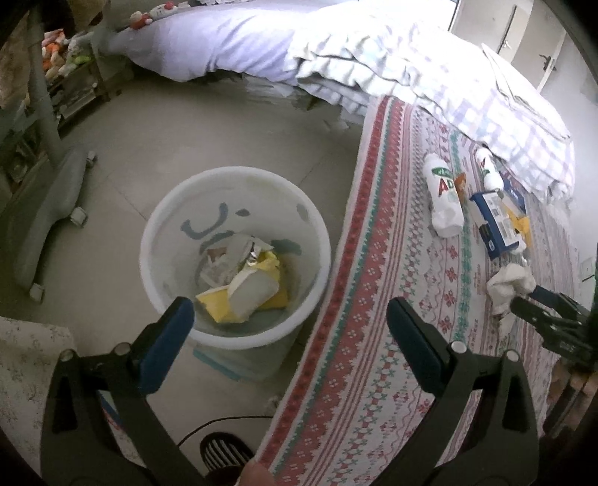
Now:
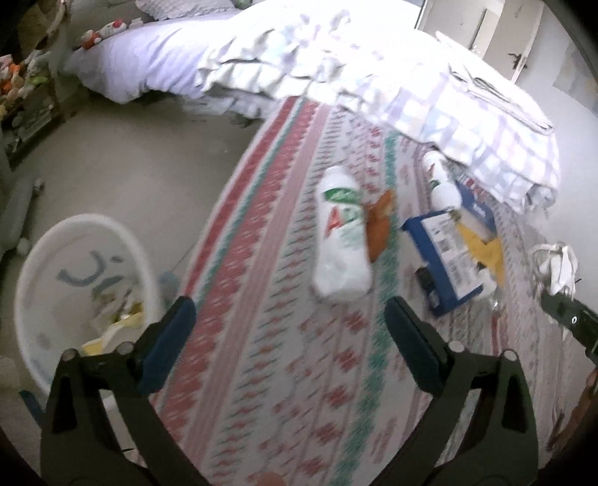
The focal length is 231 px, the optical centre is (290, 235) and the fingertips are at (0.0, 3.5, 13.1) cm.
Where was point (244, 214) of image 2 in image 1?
[381, 178]
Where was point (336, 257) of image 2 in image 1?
[448, 207]
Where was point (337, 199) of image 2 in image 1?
[441, 174]
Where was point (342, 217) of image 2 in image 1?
[447, 184]
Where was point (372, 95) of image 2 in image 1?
[445, 103]
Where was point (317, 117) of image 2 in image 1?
[404, 114]
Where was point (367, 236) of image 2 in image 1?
[458, 198]
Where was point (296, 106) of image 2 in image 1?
[389, 103]
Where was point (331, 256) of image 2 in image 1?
[444, 207]
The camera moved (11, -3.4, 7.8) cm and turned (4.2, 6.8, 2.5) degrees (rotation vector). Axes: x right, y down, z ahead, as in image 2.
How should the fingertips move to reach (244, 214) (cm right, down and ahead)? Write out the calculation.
Same point in image 1: (381, 178)
Lens distortion: too large to triangulate
Depth by eye ≈ 18.3 cm
Right of the camera = (x − centre x) × depth ÷ focal length = (244 − 290) × 18.3 ÷ 231 = -3.6 cm
Down from the camera = (y − centre y) × depth ÷ focal length = (214 − 235) × 18.3 ÷ 231 = -1.7 cm
Offset = (right, down, depth) − fingertips = (-3.6, -1.7, 18.3) − (0.0, 3.5, 13.1) = (-3.6, -5.2, 5.2) cm
Between the fingers? no
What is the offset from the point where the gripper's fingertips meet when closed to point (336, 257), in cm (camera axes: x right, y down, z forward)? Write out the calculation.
Same point in image 1: (448, 207)
Lens distortion: too large to triangulate
Depth by eye ≈ 14.0 cm
Right of the camera = (x − centre x) × depth ÷ focal length = (336 − 290) × 14.0 ÷ 231 = 2.8 cm
Down from the camera = (y − centre y) × depth ÷ focal length = (257 − 235) × 14.0 ÷ 231 = 1.3 cm
Offset = (right, down, depth) − fingertips = (2.8, 1.3, 14.0) − (0.0, 3.5, 13.1) = (2.8, -2.2, 0.9) cm
Between the fingers? no
